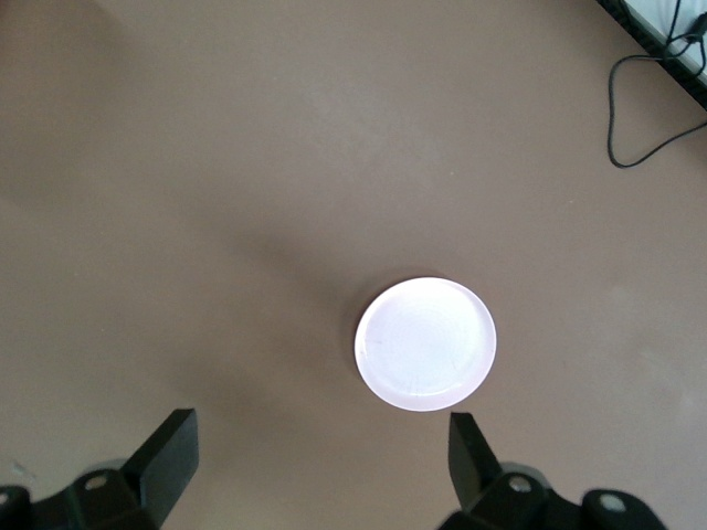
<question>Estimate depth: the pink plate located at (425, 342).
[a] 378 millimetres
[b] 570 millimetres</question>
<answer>[b]</answer>
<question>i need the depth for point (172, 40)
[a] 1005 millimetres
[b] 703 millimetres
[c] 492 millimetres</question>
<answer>[c]</answer>
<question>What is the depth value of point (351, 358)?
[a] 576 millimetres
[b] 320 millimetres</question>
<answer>[a]</answer>
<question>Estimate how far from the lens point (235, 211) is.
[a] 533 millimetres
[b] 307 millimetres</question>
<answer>[a]</answer>
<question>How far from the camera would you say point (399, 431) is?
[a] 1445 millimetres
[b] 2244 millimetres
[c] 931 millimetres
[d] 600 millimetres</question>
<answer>[d]</answer>
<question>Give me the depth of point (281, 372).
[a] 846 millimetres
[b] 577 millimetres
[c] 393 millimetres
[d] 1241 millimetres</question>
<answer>[b]</answer>
